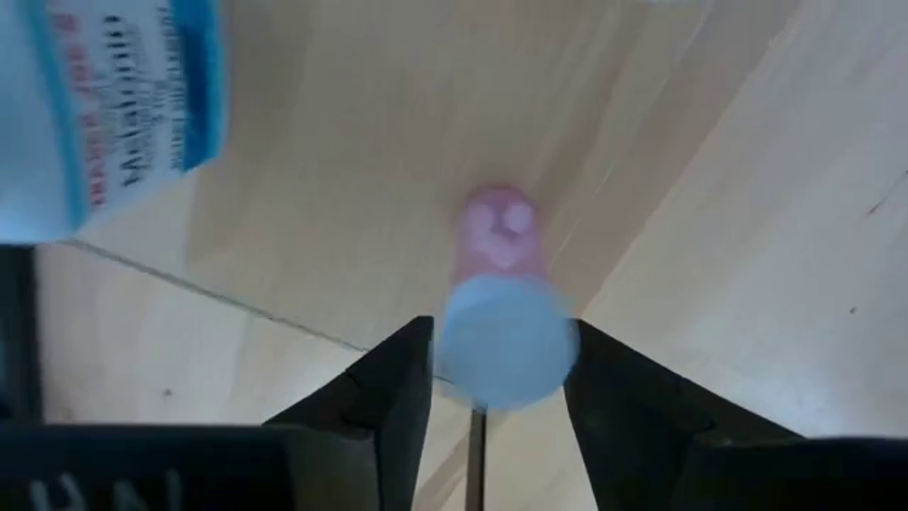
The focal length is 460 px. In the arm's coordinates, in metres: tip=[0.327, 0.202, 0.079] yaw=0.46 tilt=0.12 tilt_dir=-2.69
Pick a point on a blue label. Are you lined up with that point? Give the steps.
Blue label: at (115, 105)
Going straight down, the gripper lands at: (500, 340)
Error right in the image ≈ -0.076 m
Error up in the image ≈ 0.053 m
Image right, in the arm's axes = (cos(yaw), sin(yaw)) = (cos(0.46), sin(0.46)) = (0.896, 0.444)
Image up, in the arm's axes = (-sin(yaw), cos(yaw)) = (-0.444, 0.896)
Move = error right · image right + error up · image up = -0.076 · (0.896, 0.444) + 0.053 · (-0.444, 0.896) = (-0.092, 0.014) m
Target = tip + move = (0.327, 0.202) + (-0.092, 0.014) = (0.235, 0.216) m
Distance to move = √((-0.092)² + 0.014²) = 0.093 m
Lined up (within 0.02 m)? 0.093 ≥ 0.02, so no
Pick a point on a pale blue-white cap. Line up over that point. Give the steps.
Pale blue-white cap: at (502, 325)
Going straight down, the gripper lands at: (500, 340)
Error right in the image ≈ 0.000 m
Error up in the image ≈ 0.012 m
Image right, in the arm's axes = (cos(yaw), sin(yaw)) = (cos(0.46), sin(0.46)) = (0.896, 0.444)
Image up, in the arm's axes = (-sin(yaw), cos(yaw)) = (-0.444, 0.896)
Move = error right · image right + error up · image up = 0.000 · (0.896, 0.444) + 0.012 · (-0.444, 0.896) = (-0.005, 0.011) m
Target = tip + move = (0.327, 0.202) + (-0.005, 0.011) = (0.322, 0.213) m
Distance to move = √((-0.005)² + 0.011²) = 0.012 m
Lined up before the move (within 0.02 m)? 0.012 < 0.02, so yes
